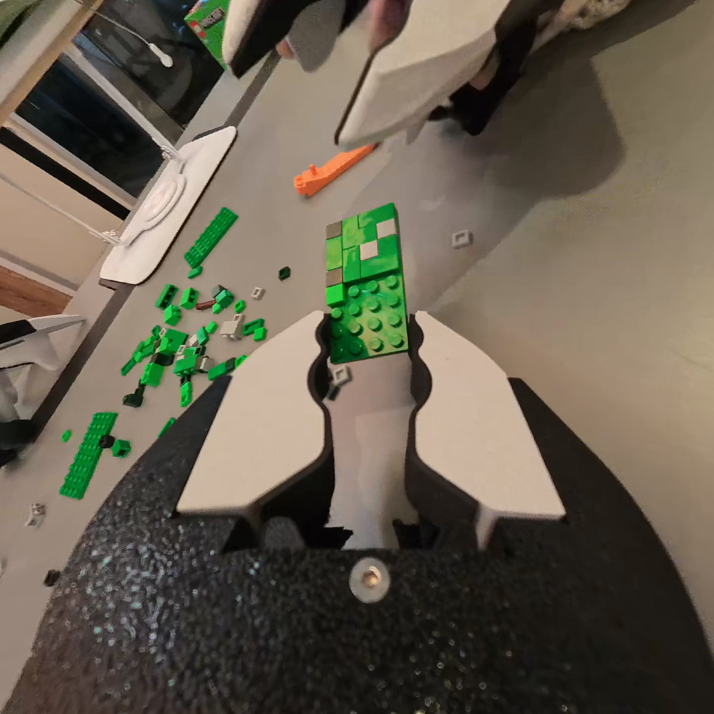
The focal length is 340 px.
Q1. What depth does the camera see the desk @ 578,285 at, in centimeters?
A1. 13.1 cm

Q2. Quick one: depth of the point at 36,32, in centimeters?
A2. 29.5 cm

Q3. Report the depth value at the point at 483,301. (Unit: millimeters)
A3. 151 mm

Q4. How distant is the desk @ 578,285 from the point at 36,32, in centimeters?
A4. 47.6 cm

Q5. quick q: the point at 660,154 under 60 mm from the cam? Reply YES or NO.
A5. NO

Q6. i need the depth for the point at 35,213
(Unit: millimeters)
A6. 2840 mm

